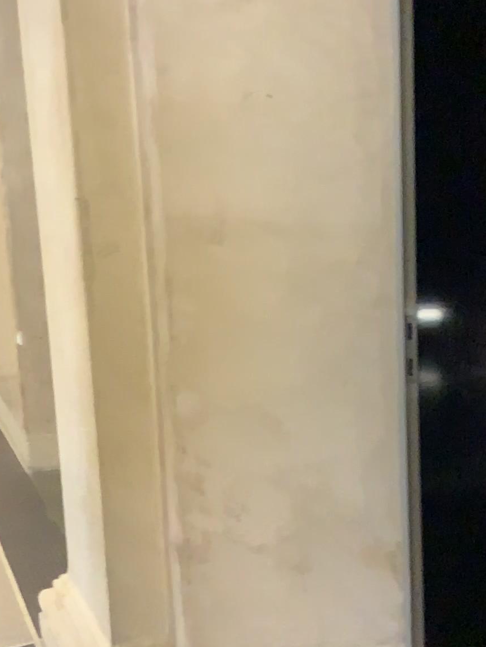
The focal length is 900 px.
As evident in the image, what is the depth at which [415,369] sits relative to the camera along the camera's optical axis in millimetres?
2428

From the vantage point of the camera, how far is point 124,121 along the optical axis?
2.27m

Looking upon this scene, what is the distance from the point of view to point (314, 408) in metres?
2.39

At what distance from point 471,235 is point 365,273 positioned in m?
0.33

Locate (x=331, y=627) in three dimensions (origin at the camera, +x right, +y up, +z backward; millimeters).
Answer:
(248, -850, -2507)

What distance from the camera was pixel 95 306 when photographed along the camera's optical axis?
2.34 metres

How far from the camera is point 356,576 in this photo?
8.16 feet

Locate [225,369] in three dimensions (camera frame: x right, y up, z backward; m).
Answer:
(-0.04, -0.12, -2.35)

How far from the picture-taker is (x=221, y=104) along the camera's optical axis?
223 centimetres

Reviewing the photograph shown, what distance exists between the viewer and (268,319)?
7.68 feet

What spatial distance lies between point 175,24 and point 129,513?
1.27 m

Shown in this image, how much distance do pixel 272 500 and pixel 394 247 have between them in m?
0.75

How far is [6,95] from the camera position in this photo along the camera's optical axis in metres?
4.46

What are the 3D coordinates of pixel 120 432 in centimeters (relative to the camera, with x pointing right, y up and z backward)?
(-33, -29, -241)

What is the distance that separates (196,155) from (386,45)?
1.82 ft

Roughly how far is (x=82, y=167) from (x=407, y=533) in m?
1.32

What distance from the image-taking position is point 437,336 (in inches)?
96.2
